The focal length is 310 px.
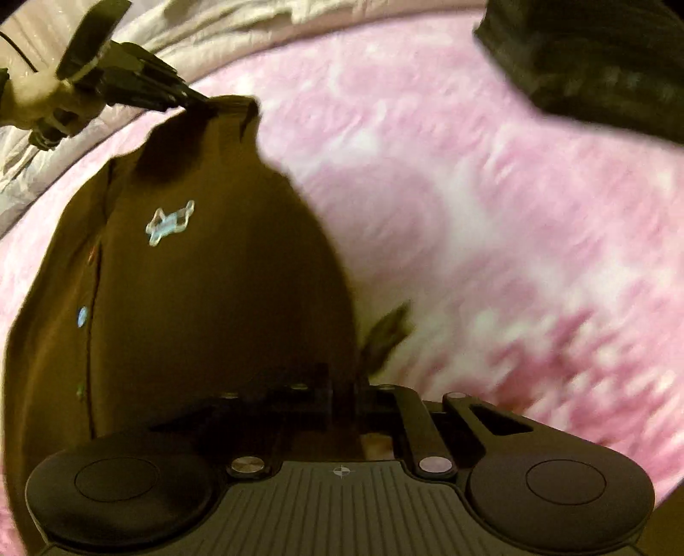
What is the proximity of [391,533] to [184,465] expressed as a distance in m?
0.043

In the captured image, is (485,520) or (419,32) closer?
(485,520)

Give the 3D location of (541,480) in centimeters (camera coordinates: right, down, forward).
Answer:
(4.2, 3.7, 4.7)

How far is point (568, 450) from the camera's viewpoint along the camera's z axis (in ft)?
0.175

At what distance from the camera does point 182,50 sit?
0.389 metres

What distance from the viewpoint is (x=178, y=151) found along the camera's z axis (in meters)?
0.259

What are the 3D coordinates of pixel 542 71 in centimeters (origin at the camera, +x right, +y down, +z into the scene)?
(20.2, -22.2, 20.0)

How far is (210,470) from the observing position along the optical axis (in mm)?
54

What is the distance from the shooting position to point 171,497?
1.75 inches

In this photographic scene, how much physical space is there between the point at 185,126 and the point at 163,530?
0.347m

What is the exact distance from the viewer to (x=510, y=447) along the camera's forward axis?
5.9cm

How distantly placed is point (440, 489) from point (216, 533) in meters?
0.041

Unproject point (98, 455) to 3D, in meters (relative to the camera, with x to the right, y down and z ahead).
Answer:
(-0.054, 0.036, 0.051)

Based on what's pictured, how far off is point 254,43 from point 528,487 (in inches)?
23.04

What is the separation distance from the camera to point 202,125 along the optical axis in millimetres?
267

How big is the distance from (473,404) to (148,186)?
0.997 feet

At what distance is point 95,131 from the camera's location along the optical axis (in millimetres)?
402

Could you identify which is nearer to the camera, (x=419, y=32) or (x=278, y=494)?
(x=278, y=494)

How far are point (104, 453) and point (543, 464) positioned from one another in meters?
0.098

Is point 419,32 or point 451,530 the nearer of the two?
point 451,530

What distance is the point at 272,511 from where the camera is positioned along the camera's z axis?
0.150 ft
